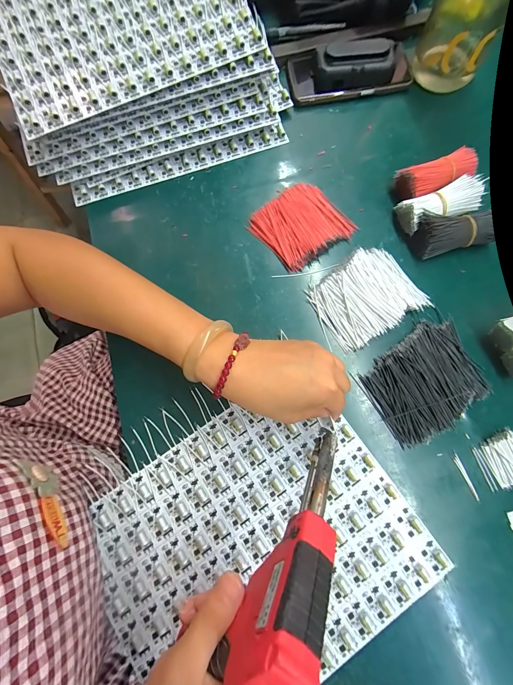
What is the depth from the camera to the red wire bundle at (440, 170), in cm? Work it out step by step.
Opposite edges: (391, 190), (478, 158)
True size parallel to the image plane ≈ 11.3 cm
Size in pixels = sqrt((478 - 391)^2 + (190 - 158)^2) = 93 px
Focal length ≈ 280 px
Depth = focal length * true size / size in pixels = 280 * 11.3 / 93 = 34.0 cm
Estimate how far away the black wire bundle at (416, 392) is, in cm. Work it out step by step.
Opposite edges: (378, 413), (466, 354)
True size parallel to the image plane ≈ 11.3 cm
Size in pixels = sqrt((466 - 378)^2 + (413 - 354)^2) = 106 px
Depth = focal length * true size / size in pixels = 280 * 11.3 / 106 = 29.8 cm
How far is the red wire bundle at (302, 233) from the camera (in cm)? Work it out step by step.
Opposite edges: (248, 228), (357, 229)
True size parallel to the image plane ≈ 13.3 cm
Size in pixels = sqrt((357 - 248)^2 + (229 - 228)^2) = 109 px
Depth = focal length * true size / size in pixels = 280 * 13.3 / 109 = 34.2 cm
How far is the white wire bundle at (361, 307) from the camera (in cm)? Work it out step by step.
Opposite edges: (328, 329), (403, 271)
True size parallel to the image plane ≈ 10.8 cm
Size in pixels = sqrt((403 - 328)^2 + (329 - 271)^2) = 95 px
Depth = focal length * true size / size in pixels = 280 * 10.8 / 95 = 31.8 cm
